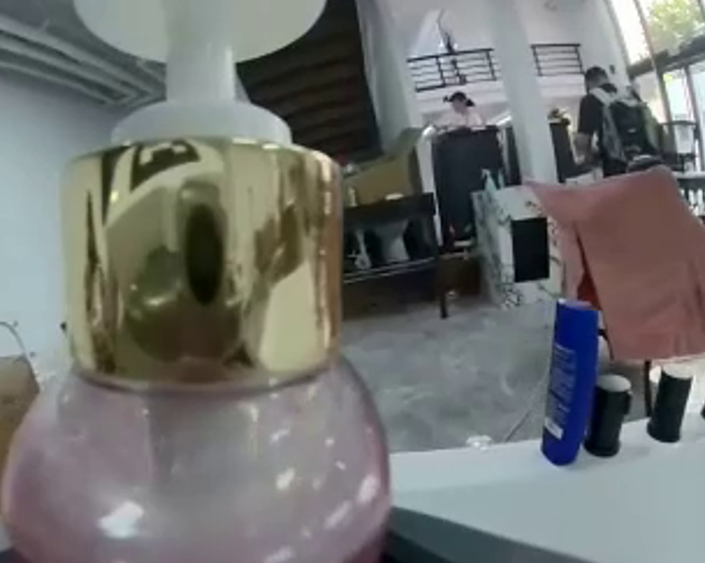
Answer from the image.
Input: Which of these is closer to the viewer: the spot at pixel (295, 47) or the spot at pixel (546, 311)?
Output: spot at pixel (546, 311)
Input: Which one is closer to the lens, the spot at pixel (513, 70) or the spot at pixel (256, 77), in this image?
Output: spot at pixel (513, 70)
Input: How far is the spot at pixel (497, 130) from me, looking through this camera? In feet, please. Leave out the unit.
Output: 10
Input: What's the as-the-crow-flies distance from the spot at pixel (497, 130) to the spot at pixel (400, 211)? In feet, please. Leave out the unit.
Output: 5
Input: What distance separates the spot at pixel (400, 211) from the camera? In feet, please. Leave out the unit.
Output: 8
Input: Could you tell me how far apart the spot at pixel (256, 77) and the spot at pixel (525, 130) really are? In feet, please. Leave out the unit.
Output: 9
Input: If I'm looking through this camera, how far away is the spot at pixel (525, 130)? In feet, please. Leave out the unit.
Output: 9
